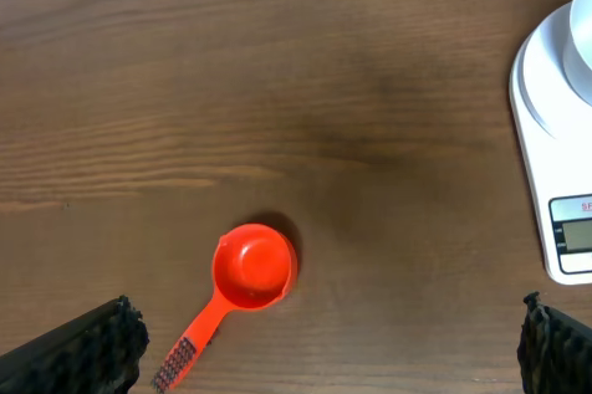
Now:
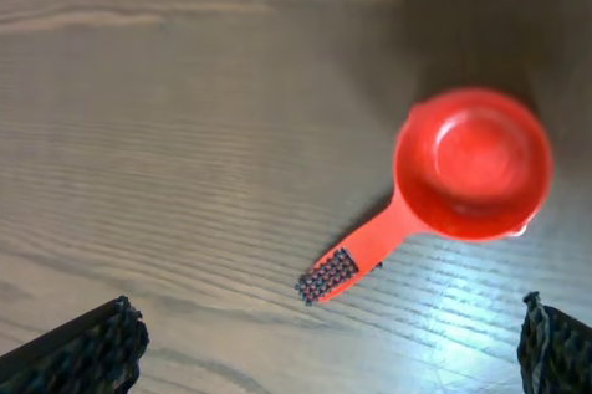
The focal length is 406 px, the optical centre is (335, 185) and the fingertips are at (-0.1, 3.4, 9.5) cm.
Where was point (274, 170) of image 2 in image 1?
[139, 297]
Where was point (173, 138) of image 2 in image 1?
[57, 286]
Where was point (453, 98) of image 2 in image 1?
[242, 231]
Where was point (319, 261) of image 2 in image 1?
[168, 354]
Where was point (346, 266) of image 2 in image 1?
[187, 351]
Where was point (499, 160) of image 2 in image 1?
[272, 265]
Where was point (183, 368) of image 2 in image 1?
out of view
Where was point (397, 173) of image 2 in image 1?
[215, 277]
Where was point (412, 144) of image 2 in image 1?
[224, 259]
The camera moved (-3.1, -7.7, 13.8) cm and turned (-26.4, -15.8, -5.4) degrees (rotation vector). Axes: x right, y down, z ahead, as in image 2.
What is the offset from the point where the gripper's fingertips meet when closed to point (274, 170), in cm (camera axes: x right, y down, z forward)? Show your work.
Same point in image 1: (139, 297)
Lens distortion: small
Without the rotation = (139, 297) rotated by (26.4, 15.8, 5.4) degrees = (266, 92)
Shift in y = 92 - 170 = -78 px
Pixels from centre = 92 - 185 = -93 px
Depth = (focal length * move down - pixels from centre * move ahead) / shift = (406 * (-7.7) - (-93) * 13.8) / (-78) = (-3126.2 - (-1283.4)) / (-78) = -1842.8 / (-78) = 23.6 cm
Right of the camera = (x - centre x) * depth / focal length = (274 - 335) * 23.6 / 406 = -3.5 cm
Down from the camera = (y - centre y) * depth / focal length = (170 - 185) * 23.6 / 406 = -0.9 cm
Offset = (right, down, depth) - fingertips = (-3.5, -0.9, 23.6) - (-0.1, 3.4, 9.5) = (-3.4, -4.3, 14.1) cm
Between the fingers? no
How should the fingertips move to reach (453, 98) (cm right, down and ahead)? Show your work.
Same point in image 1: (242, 231)
Lens distortion: small
Without the rotation = (242, 231) rotated by (26.4, 15.8, 5.4) degrees = (361, 34)
Shift in x = 361 - 453 = -92 px
Pixels from centre = 361 - 335 = 26 px
Depth = (focal length * move right - pixels from centre * move ahead) / shift = (406 * (-3.1) - 26 * 13.8) / (-92) = (-1258.6 - 358.8) / (-92) = -1617.4 / (-92) = 17.6 cm
Right of the camera = (x - centre x) * depth / focal length = (453 - 335) * 17.6 / 406 = 5.1 cm
Down from the camera = (y - centre y) * depth / focal length = (98 - 185) * 17.6 / 406 = -3.8 cm
Offset = (right, down, depth) - fingertips = (5.1, -3.8, 17.6) - (-0.1, 3.4, 9.5) = (5.2, -7.2, 8.1) cm
Between the fingers? no
